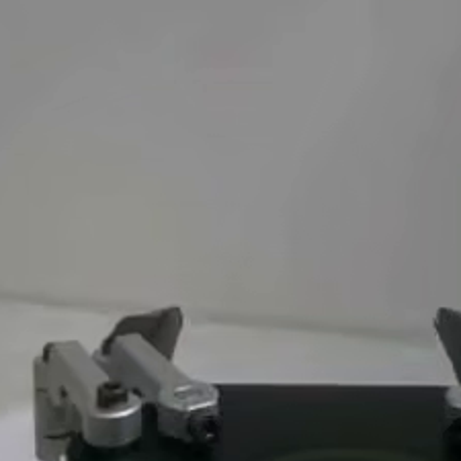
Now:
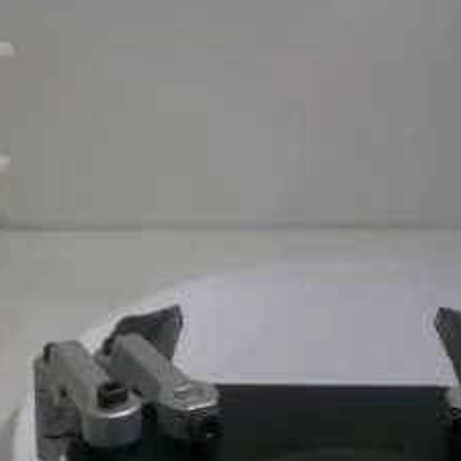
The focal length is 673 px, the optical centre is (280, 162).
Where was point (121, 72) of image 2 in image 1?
[65, 136]
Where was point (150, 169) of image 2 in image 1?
[87, 240]
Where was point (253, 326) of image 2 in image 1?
hidden
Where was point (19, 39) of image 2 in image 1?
out of view
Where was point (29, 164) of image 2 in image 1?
out of view
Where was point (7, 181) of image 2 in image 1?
out of view
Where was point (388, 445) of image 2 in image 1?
on the gripper
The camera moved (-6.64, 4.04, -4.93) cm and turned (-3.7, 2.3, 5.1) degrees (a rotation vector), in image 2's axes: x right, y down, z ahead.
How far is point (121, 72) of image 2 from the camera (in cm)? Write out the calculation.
Match in image 1: (65, 136)
Lens distortion: small
Corrected for the turn = (65, 136) rotated by (3.7, -2.3, -5.1) degrees = (31, 113)
Parallax in x = 31 - 121 = -90 px
Pixels from centre = 31 - 280 = -249 px
Depth = (focal length * move right - pixels from centre * move ahead) / parallax = (673 * (-6.64) - (-249) * (-4.93)) / (-90) = (-4468.72 - 1227.57) / (-90) = -5696.29 / (-90) = 63.3 cm
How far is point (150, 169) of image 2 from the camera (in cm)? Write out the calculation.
Match in image 1: (87, 240)
Lens distortion: small
Corrected for the turn = (87, 240) rotated by (3.7, -2.3, -5.1) degrees = (65, 215)
Parallax in x = 65 - 150 = -85 px
Pixels from centre = 65 - 280 = -215 px
Depth = (focal length * move right - pixels from centre * move ahead) / parallax = (673 * (-6.64) - (-215) * (-4.93)) / (-85) = (-4468.72 - 1059.95) / (-85) = -5528.67 / (-85) = 65.0 cm
